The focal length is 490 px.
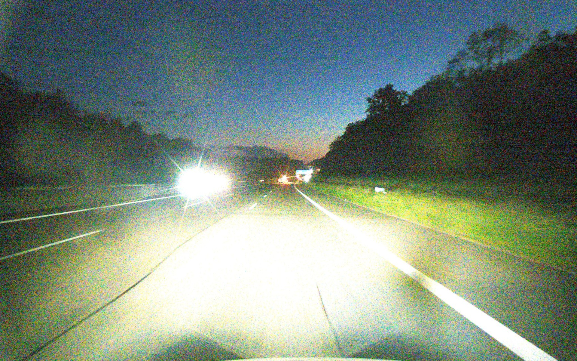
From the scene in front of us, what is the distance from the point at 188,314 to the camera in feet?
18.4

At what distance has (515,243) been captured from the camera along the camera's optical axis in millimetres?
11257

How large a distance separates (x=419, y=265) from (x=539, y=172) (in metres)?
11.8

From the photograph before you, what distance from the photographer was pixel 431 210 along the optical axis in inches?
731

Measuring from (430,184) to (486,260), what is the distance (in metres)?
18.0

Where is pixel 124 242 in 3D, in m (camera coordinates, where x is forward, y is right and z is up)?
(11.68, -4.05, -1.48)

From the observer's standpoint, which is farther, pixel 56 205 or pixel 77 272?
pixel 56 205

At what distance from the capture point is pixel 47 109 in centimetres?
7325

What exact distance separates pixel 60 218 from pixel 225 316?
14.2m

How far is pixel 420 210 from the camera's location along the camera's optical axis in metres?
19.9

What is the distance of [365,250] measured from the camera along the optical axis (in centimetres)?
1099

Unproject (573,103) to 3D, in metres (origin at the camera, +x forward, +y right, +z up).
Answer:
(17.88, 10.33, 2.60)

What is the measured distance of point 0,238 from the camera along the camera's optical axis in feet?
39.2

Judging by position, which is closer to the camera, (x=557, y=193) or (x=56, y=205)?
(x=557, y=193)

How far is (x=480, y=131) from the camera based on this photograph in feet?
86.9

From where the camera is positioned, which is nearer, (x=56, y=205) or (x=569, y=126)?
(x=569, y=126)

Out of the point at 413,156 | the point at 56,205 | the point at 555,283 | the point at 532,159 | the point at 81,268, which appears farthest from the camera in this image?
the point at 413,156

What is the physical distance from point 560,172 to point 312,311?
15.8 metres

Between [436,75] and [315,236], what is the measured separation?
5688 cm

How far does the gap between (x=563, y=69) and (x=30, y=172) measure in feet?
206

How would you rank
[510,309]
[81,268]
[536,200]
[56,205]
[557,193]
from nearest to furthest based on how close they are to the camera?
[510,309], [81,268], [536,200], [557,193], [56,205]

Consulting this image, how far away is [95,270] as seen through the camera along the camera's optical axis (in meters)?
8.05

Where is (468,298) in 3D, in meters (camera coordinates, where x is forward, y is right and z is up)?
(6.52, 2.36, -1.55)
